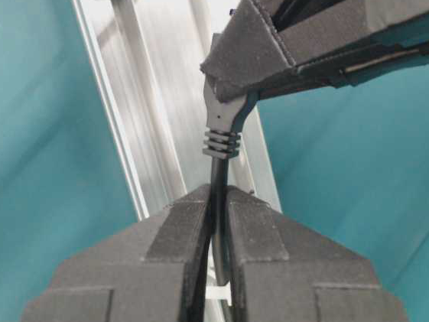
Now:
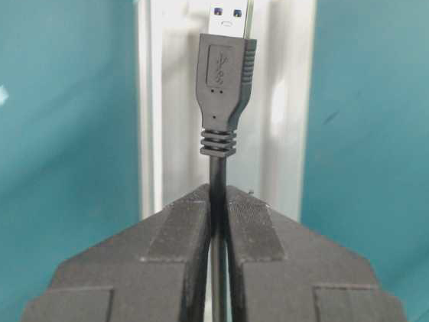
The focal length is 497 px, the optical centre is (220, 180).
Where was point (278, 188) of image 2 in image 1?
hidden
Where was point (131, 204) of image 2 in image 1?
[112, 168]
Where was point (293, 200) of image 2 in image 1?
[254, 127]
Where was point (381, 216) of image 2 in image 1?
[357, 135]
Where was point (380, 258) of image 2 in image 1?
[369, 176]
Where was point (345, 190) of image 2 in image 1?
[313, 117]
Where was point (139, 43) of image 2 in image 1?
[80, 22]
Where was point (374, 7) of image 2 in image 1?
out of view
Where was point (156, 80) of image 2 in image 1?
[95, 42]
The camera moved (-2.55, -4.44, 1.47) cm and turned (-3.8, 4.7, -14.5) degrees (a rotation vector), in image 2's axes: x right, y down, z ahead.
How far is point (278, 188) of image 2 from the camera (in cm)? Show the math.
Match in image 1: hidden, so can't triangulate
Estimated depth ≈ 20.4 cm
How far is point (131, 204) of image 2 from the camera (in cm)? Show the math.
Match in image 1: (112, 168)
Lens distortion: small
With the camera's turn undone = (112, 168) rotated by (3.8, -4.7, 14.5) degrees = (79, 102)
Parallax in y = 102 − 204 = -102 px
Pixels from centre = 102 − 180 = -78 px
Depth = (focal length × move down − pixels from centre × move ahead) / parallax = (497 × (-4.44) − (-78) × 1.47) / (-102) = (-2206.68 − (-114.66)) / (-102) = -2092.02 / (-102) = 20.5 cm
